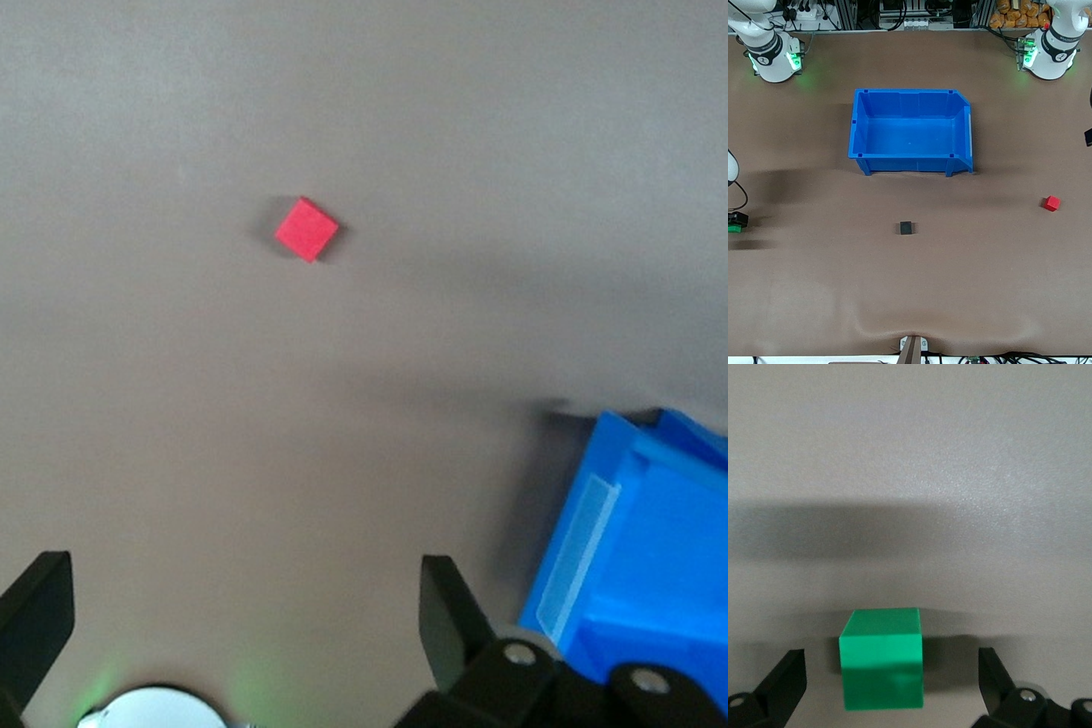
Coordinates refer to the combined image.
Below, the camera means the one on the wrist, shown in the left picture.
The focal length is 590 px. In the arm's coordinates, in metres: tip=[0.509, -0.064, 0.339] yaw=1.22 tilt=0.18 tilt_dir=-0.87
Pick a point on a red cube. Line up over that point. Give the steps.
Red cube: pixel (308, 228)
Where the gripper would land: (307, 350)
Offset right in the image ≈ 0.004 m
Offset up in the image ≈ 0.095 m
Image right, in the arm's axes = (cos(yaw), sin(yaw)) = (cos(1.22), sin(1.22)) = (0.344, 0.939)
Image up, in the arm's axes = (-sin(yaw), cos(yaw)) = (-0.939, 0.344)
Move = offset right × image right + offset up × image up = 0.004 × (0.344, 0.939) + 0.095 × (-0.939, 0.344) = (-0.088, 0.036) m
New position = tip + move = (0.509, -0.064) + (-0.088, 0.036) = (0.421, -0.028) m
Length of the move = √((-0.088)² + 0.036²) = 0.095 m
Lined up to begin with (within 0.02 m)? 0.095 ≥ 0.02, so no
